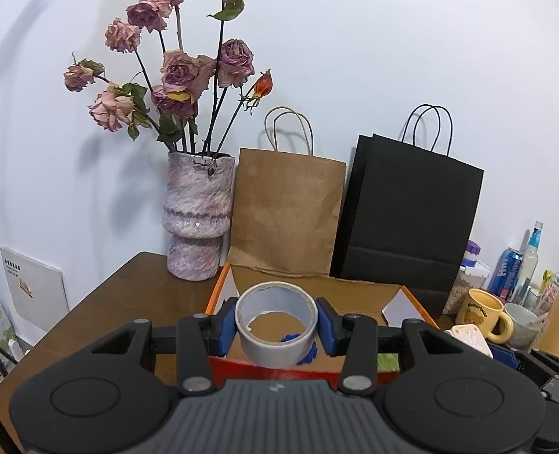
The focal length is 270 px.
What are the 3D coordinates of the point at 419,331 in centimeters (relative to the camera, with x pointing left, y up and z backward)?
(-5.1, -3.8, -8.6)

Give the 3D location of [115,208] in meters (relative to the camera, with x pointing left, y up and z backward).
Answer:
(0.412, 0.049, -0.599)

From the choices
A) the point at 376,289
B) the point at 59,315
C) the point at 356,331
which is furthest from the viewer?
the point at 59,315

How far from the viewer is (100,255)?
638mm

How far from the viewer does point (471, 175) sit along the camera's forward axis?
1.403 feet

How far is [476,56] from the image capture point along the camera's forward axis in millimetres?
448

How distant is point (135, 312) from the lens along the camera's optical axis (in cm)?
38.0

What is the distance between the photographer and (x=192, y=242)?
49.0 cm

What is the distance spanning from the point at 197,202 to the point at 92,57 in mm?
537

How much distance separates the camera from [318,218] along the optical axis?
511 mm

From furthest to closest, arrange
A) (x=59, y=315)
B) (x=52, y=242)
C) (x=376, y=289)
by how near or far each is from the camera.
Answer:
(x=59, y=315) > (x=52, y=242) > (x=376, y=289)

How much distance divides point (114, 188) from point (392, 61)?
0.71 m

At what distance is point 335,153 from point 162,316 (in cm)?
44.6

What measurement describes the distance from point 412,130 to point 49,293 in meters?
1.19

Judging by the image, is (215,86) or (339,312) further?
(339,312)

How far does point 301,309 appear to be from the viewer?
147mm

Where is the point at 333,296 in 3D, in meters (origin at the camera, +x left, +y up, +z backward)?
(-0.098, -0.125, -0.480)

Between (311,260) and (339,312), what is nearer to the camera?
(339,312)

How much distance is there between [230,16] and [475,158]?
1.968ft

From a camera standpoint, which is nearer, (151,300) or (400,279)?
(151,300)

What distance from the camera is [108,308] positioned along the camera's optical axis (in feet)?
1.21

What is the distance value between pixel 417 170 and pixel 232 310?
435 mm

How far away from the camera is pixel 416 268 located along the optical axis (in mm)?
479
